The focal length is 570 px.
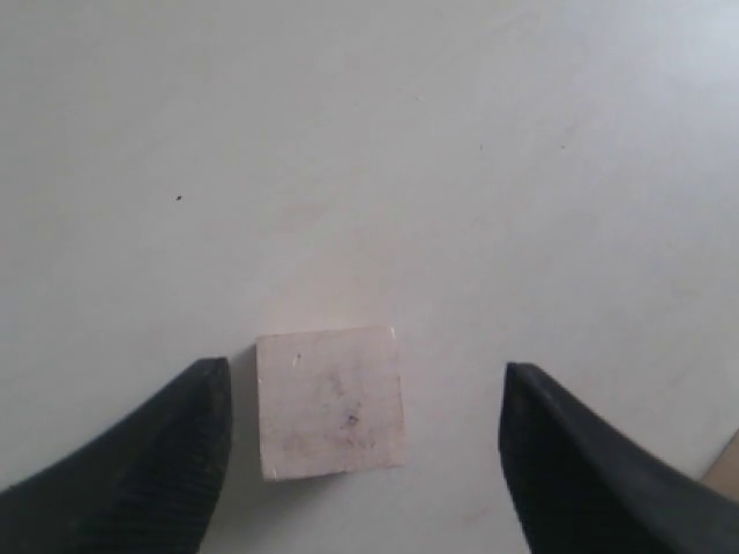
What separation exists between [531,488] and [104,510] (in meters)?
0.070

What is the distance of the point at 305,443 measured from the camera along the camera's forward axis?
0.152 m

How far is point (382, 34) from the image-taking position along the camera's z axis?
0.229 metres

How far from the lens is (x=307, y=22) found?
0.736 ft

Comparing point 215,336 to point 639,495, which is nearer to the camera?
point 639,495

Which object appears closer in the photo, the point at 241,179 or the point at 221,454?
the point at 221,454

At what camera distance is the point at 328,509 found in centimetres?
19.2

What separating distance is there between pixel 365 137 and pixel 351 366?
9.7cm

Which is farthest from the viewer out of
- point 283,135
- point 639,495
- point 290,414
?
point 283,135

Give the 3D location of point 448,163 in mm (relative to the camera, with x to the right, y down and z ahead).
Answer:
(32, -35, 223)

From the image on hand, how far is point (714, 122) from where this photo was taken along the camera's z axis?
24.7 cm

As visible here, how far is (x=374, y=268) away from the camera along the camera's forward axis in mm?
210

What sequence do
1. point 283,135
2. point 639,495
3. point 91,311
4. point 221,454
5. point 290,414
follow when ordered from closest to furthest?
point 639,495 → point 221,454 → point 290,414 → point 91,311 → point 283,135

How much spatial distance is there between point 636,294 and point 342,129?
13.2cm

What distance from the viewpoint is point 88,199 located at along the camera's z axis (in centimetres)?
19.7

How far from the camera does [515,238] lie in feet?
0.728

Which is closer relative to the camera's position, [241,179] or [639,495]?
[639,495]

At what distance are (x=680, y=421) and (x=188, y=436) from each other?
197 mm

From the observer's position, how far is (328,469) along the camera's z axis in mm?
152

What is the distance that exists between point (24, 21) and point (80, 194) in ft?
0.222

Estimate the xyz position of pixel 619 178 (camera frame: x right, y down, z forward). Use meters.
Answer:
(0.103, -0.030, 0.235)

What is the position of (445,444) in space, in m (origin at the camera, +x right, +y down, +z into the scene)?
(0.027, 0.069, 0.202)

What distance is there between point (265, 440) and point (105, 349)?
0.239 ft
